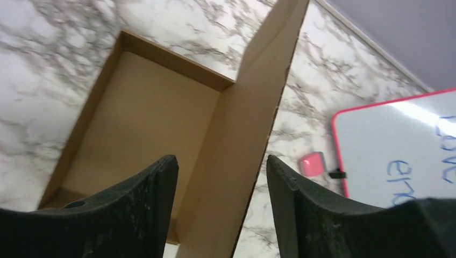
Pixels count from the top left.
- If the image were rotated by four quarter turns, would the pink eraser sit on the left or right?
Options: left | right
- right
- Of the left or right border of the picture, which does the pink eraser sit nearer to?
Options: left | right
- right
